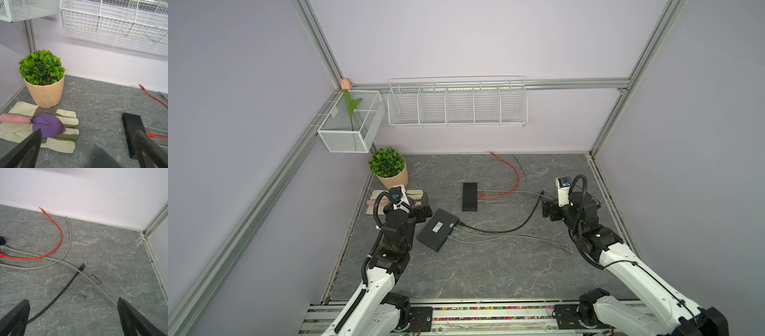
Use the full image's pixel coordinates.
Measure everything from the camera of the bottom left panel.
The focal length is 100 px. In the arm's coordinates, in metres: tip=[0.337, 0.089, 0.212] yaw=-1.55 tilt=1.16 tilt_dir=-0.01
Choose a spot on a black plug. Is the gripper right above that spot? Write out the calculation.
Black plug: at (82, 266)
Spot straight below the gripper: (66, 323)
Gap right in the image ~ 0.049 m
Gap up in the image ~ 0.147 m
Image right, in the arm's axes = (cos(yaw), sin(yaw)) = (cos(-1.55), sin(-1.55)) = (0.021, -1.000)
Image up, in the arm's axes = (-sin(yaw), cos(yaw)) = (1.000, 0.021)
Move = gap right * image right + gap up * image up = 0.049 * (0.021, -1.000) + 0.147 * (1.000, 0.021) = (0.148, -0.046) m
New position = tip + move = (0.337, 0.089) + (0.148, -0.046) = (0.485, 0.043) m
Length of the move = sqrt(0.148**2 + (-0.046)**2) = 0.155 m
Lined up (within 0.02 m)? 0.155 >= 0.02, so no
